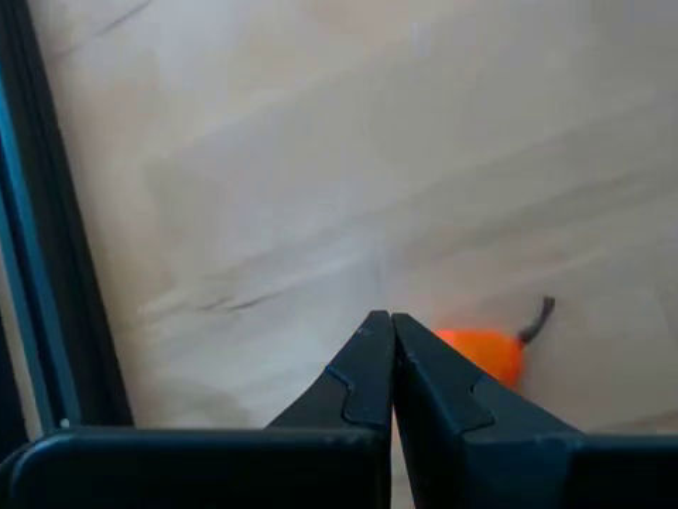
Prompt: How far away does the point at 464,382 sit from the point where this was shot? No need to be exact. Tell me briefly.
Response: The point at 464,382 has a depth from the camera of 3in.

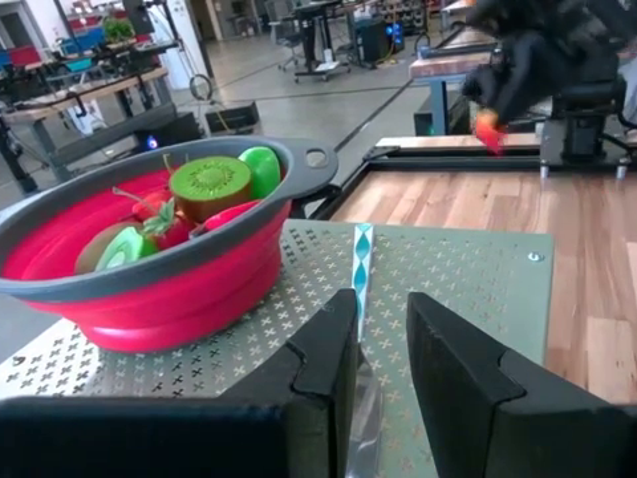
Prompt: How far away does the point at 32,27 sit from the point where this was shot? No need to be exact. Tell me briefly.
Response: The point at 32,27 has a depth from the camera of 140in.

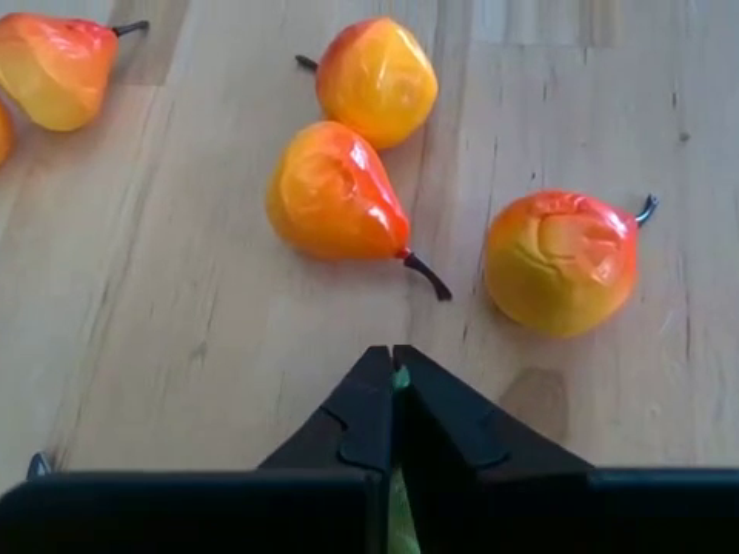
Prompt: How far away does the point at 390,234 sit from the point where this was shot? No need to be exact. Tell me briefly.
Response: The point at 390,234 has a depth from the camera of 5in.

